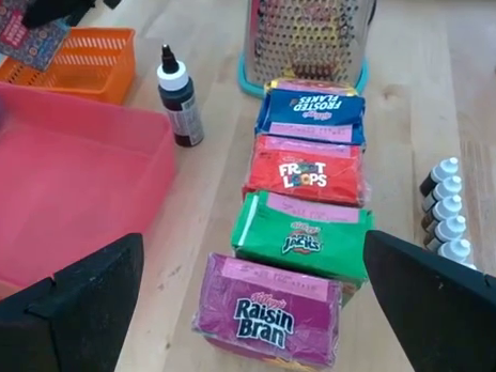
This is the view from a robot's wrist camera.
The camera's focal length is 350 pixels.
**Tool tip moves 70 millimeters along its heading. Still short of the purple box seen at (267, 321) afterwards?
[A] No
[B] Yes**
A

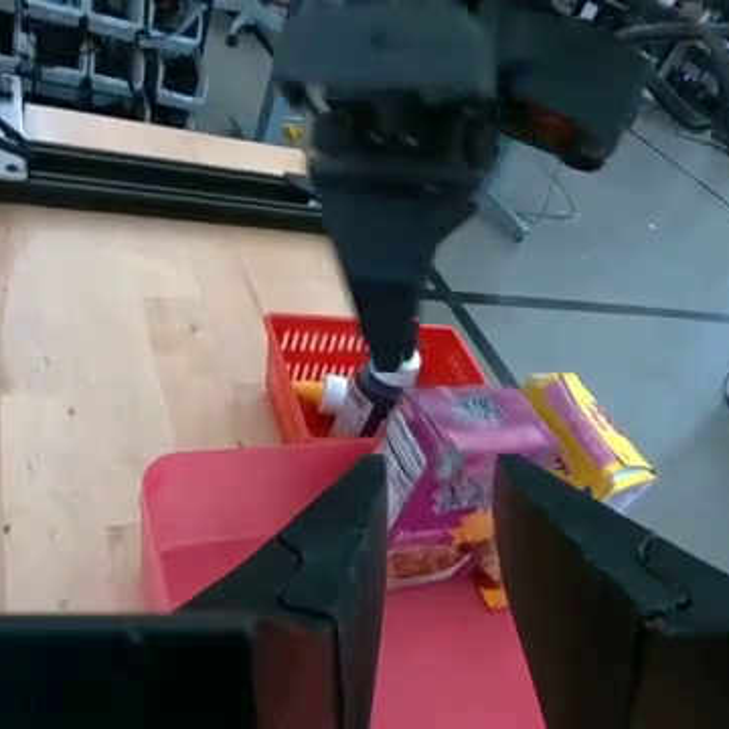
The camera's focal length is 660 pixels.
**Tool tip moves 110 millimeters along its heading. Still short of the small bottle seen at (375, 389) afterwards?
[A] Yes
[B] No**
A

